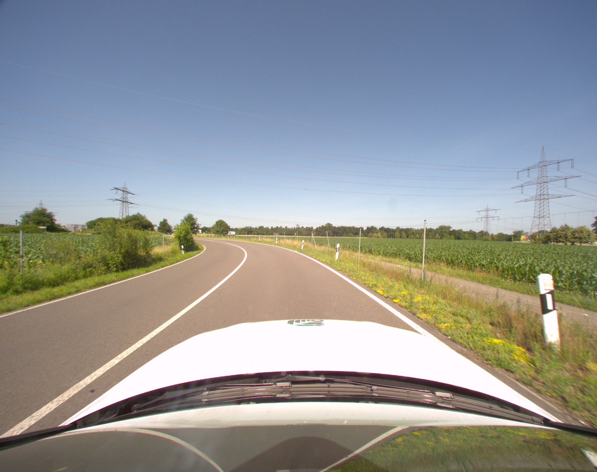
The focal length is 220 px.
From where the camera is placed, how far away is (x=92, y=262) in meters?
9.87

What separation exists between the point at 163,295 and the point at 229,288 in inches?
70.3

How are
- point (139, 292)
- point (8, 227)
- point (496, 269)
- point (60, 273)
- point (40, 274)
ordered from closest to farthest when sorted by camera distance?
1. point (139, 292)
2. point (40, 274)
3. point (60, 273)
4. point (496, 269)
5. point (8, 227)

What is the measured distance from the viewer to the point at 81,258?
384 inches

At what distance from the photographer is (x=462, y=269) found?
41.0 feet

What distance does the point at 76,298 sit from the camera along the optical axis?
6.39 m

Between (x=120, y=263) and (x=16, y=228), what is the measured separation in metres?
79.7

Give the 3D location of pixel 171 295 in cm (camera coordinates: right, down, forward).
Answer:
(-368, 168, 626)

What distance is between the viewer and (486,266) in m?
11.5

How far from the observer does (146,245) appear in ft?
46.0

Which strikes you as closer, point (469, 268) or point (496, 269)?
point (496, 269)

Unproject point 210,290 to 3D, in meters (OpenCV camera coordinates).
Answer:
(-2.74, 1.63, 6.62)

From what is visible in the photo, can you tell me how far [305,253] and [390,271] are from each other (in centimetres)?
987

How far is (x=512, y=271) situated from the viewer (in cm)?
1085

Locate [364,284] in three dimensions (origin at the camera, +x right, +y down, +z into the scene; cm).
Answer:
(186, 150, 678)

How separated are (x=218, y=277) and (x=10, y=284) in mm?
5748

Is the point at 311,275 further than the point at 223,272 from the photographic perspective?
No

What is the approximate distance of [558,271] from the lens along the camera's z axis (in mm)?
9903

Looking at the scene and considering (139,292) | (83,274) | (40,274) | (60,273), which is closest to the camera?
(139,292)

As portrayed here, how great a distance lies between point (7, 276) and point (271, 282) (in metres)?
7.77

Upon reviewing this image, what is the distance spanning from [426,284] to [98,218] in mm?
105667

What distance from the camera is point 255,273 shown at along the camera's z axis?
30.6 feet
